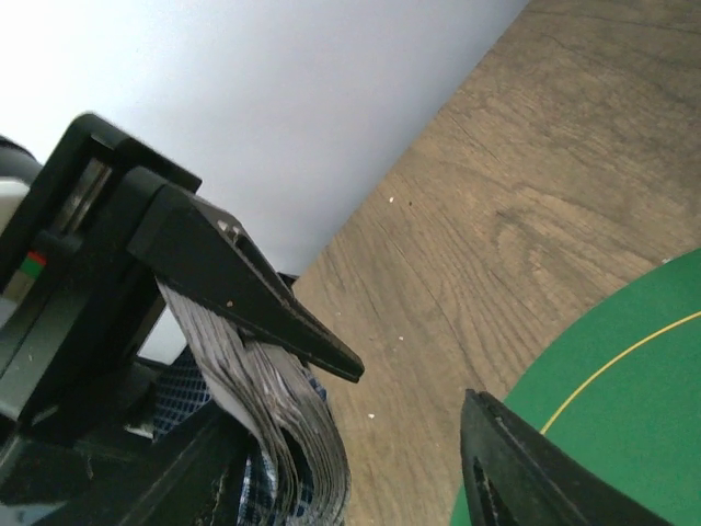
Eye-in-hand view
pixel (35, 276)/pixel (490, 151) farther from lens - Pixel (490, 151)
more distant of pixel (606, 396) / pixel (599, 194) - Pixel (599, 194)
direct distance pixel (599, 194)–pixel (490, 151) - 13.6cm
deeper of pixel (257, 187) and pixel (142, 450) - Pixel (257, 187)
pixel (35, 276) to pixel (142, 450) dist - 5.3cm
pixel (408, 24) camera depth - 53.3cm
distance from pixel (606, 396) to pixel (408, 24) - 47.6cm
